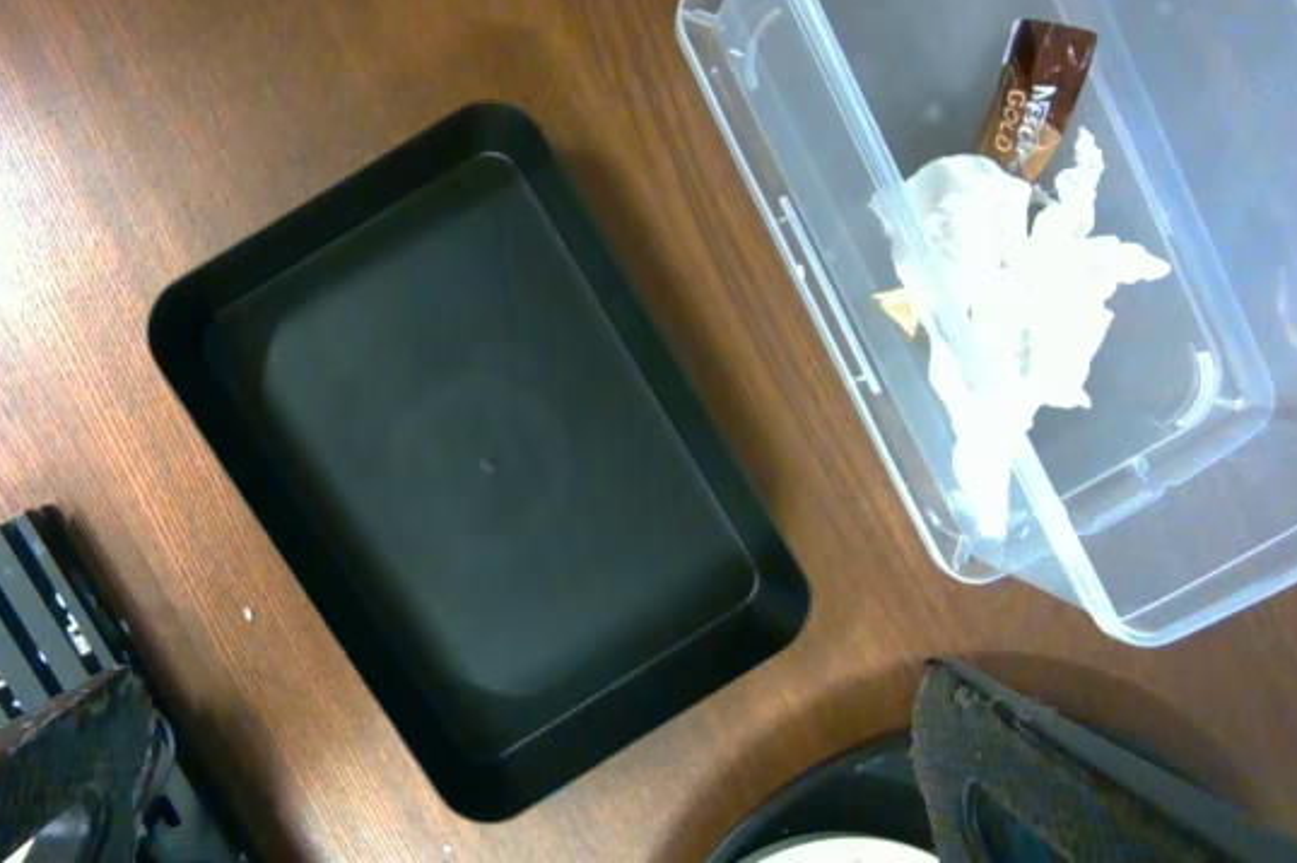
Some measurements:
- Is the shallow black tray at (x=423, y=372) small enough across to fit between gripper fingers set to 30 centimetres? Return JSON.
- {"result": true}
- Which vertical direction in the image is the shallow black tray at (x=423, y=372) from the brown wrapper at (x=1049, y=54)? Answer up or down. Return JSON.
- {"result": "down"}
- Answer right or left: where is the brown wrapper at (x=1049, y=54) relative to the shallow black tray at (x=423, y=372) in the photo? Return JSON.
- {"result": "right"}
